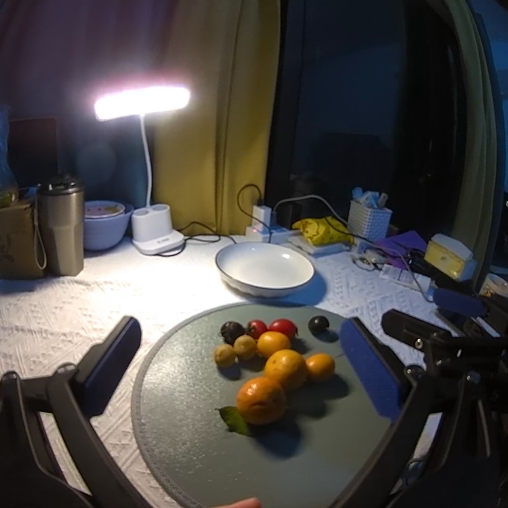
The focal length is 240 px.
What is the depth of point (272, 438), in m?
0.162
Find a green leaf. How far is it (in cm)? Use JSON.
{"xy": [229, 413], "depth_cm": 17.9}
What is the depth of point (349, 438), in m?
0.155
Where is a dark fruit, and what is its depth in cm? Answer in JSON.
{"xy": [255, 328], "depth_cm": 26.8}
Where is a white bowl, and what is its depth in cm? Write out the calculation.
Pixel: (270, 270)
Edges: (217, 266), (314, 273)
Size in the image = √((314 - 217)² + (273 - 266)²) = 97 px
Real size ≈ 17.1 cm
Depth = focal length × real size / size in the image = 240 × 17.1 / 97 = 42.3 cm
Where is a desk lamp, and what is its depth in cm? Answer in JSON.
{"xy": [155, 235], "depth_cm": 50.0}
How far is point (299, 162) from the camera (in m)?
0.646
